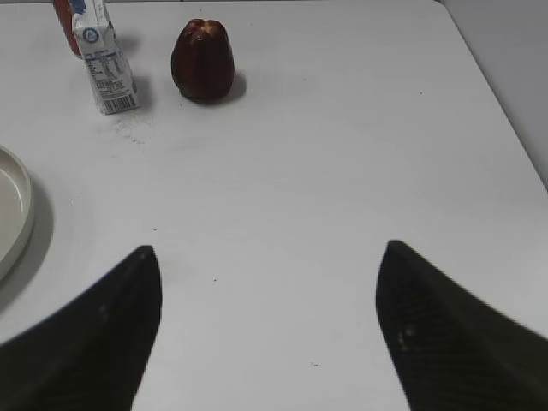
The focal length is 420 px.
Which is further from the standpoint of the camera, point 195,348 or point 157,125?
point 157,125

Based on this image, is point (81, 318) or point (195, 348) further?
point (195, 348)

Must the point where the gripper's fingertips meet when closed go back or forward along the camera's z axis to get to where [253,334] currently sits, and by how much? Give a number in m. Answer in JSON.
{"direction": "forward", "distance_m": 0.193}

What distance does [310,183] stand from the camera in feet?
1.297

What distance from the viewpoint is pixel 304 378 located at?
293mm

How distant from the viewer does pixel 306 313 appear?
0.321 meters

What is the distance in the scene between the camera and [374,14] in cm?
55.4

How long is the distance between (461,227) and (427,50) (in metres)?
0.248

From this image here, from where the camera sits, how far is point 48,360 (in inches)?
2.68

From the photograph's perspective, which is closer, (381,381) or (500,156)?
(381,381)

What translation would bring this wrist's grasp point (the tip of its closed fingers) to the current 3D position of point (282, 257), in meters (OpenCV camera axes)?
(0.006, 0.031, 0.229)

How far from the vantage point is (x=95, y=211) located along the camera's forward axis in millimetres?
391

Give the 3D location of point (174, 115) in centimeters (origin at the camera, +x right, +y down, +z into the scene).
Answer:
(-11.3, -8.3, 46.6)

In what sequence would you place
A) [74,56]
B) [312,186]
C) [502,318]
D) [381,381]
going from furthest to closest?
[74,56] > [312,186] > [381,381] > [502,318]

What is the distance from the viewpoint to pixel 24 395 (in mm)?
58

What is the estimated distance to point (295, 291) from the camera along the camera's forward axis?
33.2 cm

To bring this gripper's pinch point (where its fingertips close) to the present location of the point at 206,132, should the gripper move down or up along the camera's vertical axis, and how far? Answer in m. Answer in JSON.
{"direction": "up", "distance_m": 0.087}

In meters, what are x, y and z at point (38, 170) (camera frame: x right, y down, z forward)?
(-0.238, -0.019, 0.426)

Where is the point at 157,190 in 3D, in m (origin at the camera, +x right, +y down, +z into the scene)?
(-0.113, 0.001, 0.402)

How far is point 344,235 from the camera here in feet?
1.179

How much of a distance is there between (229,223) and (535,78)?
0.339 metres

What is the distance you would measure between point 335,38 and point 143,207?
319mm

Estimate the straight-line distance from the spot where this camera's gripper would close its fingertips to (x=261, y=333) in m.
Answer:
0.210

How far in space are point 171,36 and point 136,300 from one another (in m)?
0.525

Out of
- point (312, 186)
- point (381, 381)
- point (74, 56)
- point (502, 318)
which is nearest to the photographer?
point (502, 318)

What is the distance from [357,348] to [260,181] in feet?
0.569

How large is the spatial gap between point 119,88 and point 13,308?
236 millimetres
